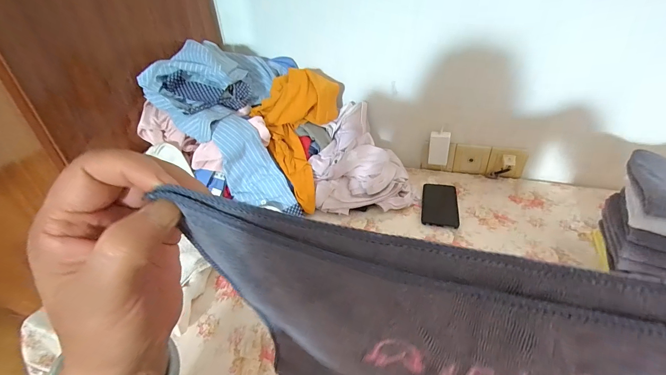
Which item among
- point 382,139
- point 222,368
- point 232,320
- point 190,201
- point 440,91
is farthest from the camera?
point 382,139

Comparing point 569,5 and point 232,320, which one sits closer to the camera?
point 232,320

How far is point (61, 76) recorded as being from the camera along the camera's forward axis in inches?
21.54

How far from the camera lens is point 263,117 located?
68.1cm

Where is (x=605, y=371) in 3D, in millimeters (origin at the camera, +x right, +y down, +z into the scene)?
(121, 81, 131)

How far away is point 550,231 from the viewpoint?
611mm

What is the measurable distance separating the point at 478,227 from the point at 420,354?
556mm

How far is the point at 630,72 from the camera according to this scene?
1.930ft

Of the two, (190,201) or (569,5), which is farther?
(569,5)

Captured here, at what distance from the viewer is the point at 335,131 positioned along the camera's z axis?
82.0 centimetres

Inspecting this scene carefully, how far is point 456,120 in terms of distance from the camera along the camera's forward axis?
79.2 cm

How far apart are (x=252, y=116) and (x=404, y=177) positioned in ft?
1.31

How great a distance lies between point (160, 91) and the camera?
624 mm

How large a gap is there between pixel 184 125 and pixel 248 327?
0.43 meters

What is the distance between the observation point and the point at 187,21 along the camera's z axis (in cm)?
74.9

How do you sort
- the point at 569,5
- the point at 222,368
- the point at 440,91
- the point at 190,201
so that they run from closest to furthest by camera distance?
1. the point at 190,201
2. the point at 222,368
3. the point at 569,5
4. the point at 440,91

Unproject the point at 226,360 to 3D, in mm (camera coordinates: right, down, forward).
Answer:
(-157, 255, 435)

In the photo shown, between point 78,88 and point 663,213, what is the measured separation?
3.247ft

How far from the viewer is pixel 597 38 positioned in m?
0.60

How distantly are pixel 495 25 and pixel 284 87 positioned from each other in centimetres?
49.8

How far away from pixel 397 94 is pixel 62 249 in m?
0.77

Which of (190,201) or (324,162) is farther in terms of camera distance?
(324,162)

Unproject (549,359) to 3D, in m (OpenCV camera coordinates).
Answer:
(0.097, 0.077, 0.133)
